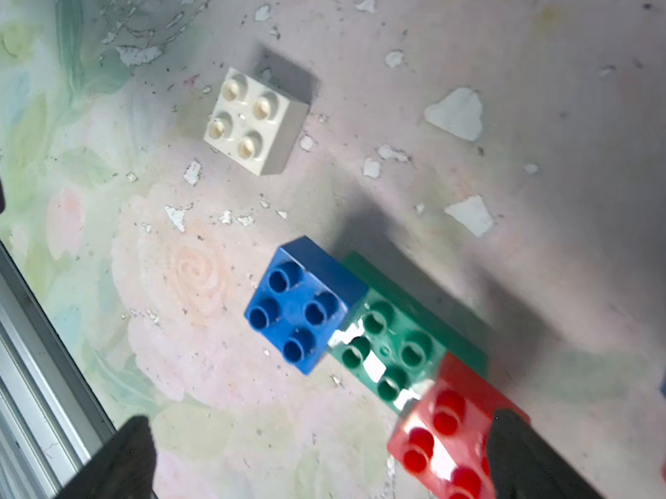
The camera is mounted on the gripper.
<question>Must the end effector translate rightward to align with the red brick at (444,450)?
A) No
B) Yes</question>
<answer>B</answer>
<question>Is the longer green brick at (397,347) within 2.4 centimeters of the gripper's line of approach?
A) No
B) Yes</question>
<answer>A</answer>
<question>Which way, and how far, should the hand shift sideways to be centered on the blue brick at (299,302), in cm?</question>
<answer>left by 0.3 centimeters</answer>
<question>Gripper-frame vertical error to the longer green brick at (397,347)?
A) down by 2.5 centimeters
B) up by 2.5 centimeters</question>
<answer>A</answer>
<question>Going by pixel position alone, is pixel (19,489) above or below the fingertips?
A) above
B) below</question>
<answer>B</answer>
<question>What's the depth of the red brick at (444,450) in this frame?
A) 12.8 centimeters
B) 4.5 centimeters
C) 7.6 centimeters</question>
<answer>A</answer>
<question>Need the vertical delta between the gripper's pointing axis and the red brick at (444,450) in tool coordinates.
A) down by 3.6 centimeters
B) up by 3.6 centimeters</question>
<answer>A</answer>
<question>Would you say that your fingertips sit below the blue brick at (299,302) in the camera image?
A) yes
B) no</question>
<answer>A</answer>
